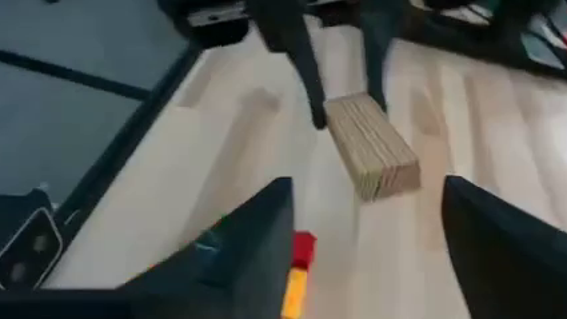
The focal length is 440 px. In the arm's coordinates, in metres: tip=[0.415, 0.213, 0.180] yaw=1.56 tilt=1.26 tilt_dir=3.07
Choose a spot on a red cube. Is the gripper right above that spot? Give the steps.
Red cube: at (304, 239)
Spot straight below the gripper: below the picture
Error right in the picture ≈ -0.001 m
Error up in the picture ≈ 0.102 m
Picture right, in the arm's axes = (cos(yaw), sin(yaw)) = (cos(1.56), sin(1.56)) = (0.011, 1.000)
Picture up, in the arm's axes = (-sin(yaw), cos(yaw)) = (-1.000, 0.011)
Move = error right × picture right + error up × picture up = -0.001 × (0.011, 1.000) + 0.102 × (-1.000, 0.011) = (-0.102, 0.000) m
Goal = tip + move = (0.415, 0.213) + (-0.102, 0.000) = (0.313, 0.213) m
Length of the move = √((-0.102)² + 0.000²) = 0.102 m
Lined up (within 0.02 m)? 0.102 ≥ 0.02, so no
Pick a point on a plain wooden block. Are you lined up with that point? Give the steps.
Plain wooden block: at (379, 156)
Spot straight below the gripper: below the picture
Error right in the picture ≈ 0.012 m
Error up in the picture ≈ 0.054 m
Picture right, in the arm's axes = (cos(yaw), sin(yaw)) = (cos(1.56), sin(1.56)) = (0.011, 1.000)
Picture up, in the arm's axes = (-sin(yaw), cos(yaw)) = (-1.000, 0.011)
Move = error right × picture right + error up × picture up = 0.012 × (0.011, 1.000) + 0.054 × (-1.000, 0.011) = (-0.054, 0.013) m
Goal = tip + move = (0.415, 0.213) + (-0.054, 0.013) = (0.361, 0.226) m
Length of the move = √((-0.054)² + 0.013²) = 0.056 m
Lined up (within 0.02 m)? 0.056 ≥ 0.02, so no
